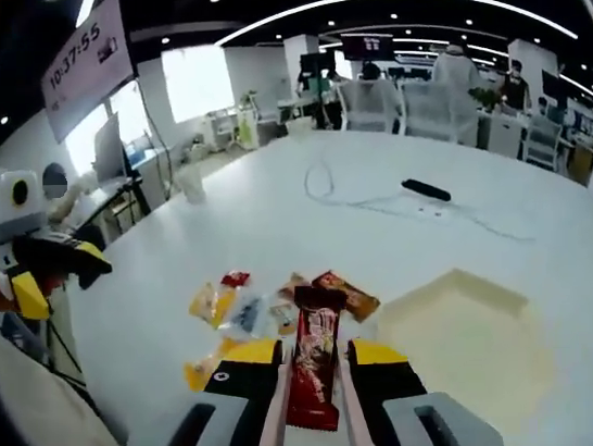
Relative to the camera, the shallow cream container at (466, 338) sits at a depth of 17.5 cm.
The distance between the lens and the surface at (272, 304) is 27.6 cm.
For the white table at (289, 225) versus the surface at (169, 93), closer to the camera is the white table at (289, 225).
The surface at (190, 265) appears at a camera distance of 37.1 cm.
